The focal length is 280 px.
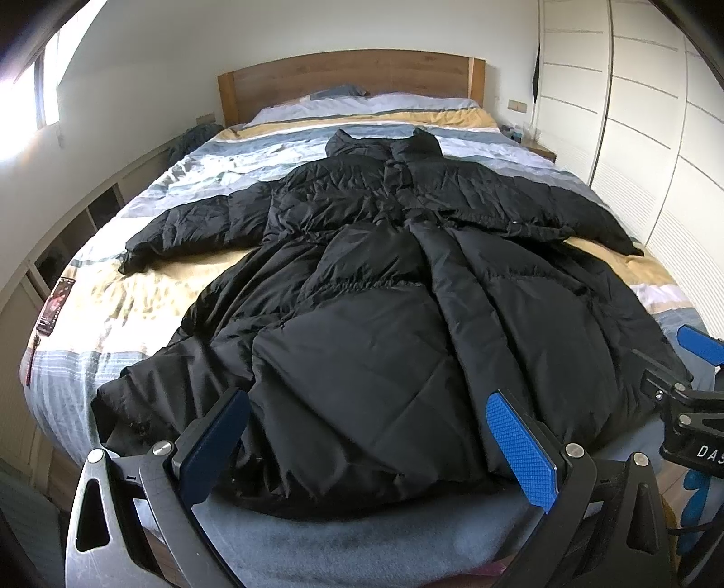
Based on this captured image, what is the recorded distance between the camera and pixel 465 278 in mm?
241

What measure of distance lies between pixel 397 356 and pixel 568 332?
0.502 ft

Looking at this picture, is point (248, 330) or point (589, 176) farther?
point (589, 176)

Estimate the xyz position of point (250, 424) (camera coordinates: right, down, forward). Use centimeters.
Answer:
(-7.0, 6.9, 14.6)

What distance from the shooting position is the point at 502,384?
0.162 m

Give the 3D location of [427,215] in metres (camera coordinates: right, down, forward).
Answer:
(0.093, -0.143, 0.409)

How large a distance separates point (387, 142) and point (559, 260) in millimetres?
537

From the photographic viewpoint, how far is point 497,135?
1167 millimetres

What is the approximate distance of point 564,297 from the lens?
0.231m

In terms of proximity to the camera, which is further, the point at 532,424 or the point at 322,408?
the point at 322,408

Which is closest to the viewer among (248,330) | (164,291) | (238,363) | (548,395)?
(548,395)

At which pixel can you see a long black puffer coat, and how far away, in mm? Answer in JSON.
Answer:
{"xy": [380, 317], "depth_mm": 207}

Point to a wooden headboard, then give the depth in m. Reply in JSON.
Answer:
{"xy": [349, 75], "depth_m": 1.382}

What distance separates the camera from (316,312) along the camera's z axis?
0.231 meters

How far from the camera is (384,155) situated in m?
0.599

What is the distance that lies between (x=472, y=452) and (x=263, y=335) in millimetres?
186

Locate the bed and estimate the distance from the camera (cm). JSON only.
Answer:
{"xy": [136, 290], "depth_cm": 37.6}

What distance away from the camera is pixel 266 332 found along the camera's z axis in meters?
0.236

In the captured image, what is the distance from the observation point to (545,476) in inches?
2.20

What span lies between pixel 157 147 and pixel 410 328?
219.0cm
